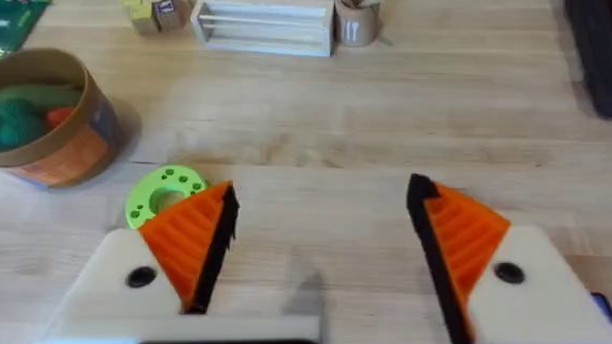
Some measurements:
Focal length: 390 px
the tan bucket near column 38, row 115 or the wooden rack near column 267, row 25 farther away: the wooden rack
